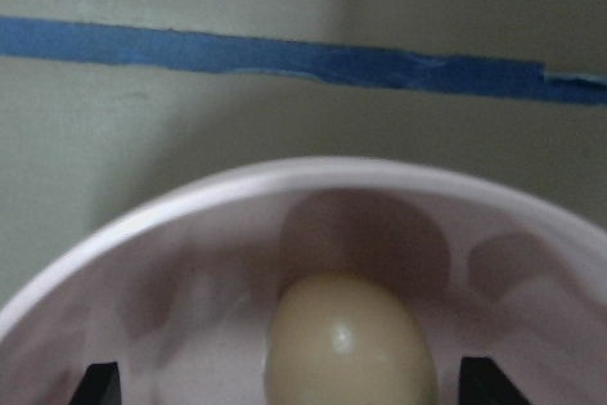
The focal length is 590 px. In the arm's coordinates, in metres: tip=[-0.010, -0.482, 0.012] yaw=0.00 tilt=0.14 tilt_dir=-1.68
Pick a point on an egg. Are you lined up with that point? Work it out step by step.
Egg: pixel (349, 365)
Going straight down, the gripper lands at: (286, 381)
Offset right in the picture ≈ 0.013 m
Offset up in the picture ≈ 0.017 m
Picture right, in the arm's axes = (cos(yaw), sin(yaw)) = (cos(0.00), sin(0.00)) = (1.000, 0.000)
Picture up, in the arm's axes = (-sin(yaw), cos(yaw)) = (0.000, 1.000)
Move = offset right * picture right + offset up * picture up = 0.013 * (1.000, 0.000) + 0.017 * (0.000, 1.000) = (0.013, 0.017) m
New position = tip + move = (-0.010, -0.482) + (0.013, 0.017) = (0.003, -0.465) m
Length of the move = sqrt(0.013^2 + 0.017^2) = 0.021 m
Lined up (within 0.02 m)? 0.021 >= 0.02, so no
